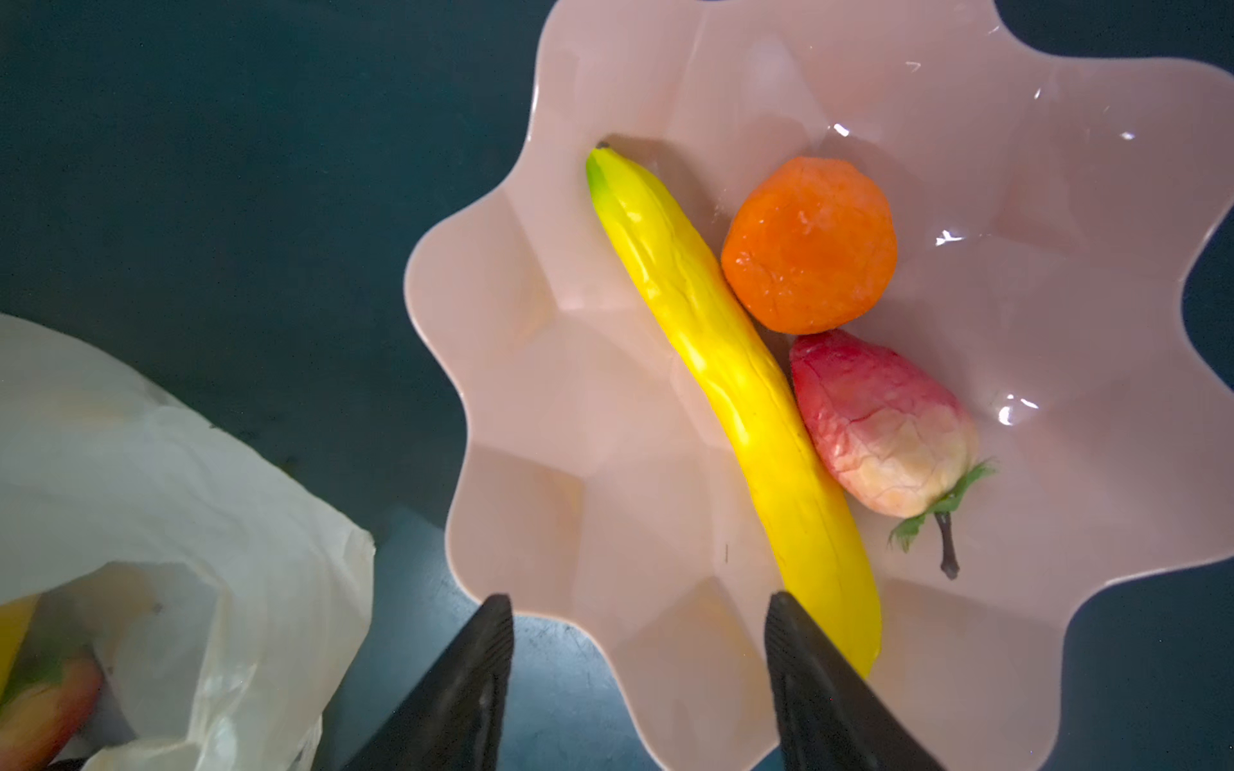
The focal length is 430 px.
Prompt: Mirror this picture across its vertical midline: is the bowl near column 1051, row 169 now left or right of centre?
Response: left

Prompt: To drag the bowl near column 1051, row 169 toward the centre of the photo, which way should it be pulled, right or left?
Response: left

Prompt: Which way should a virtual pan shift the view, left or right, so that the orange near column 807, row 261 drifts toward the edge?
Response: left

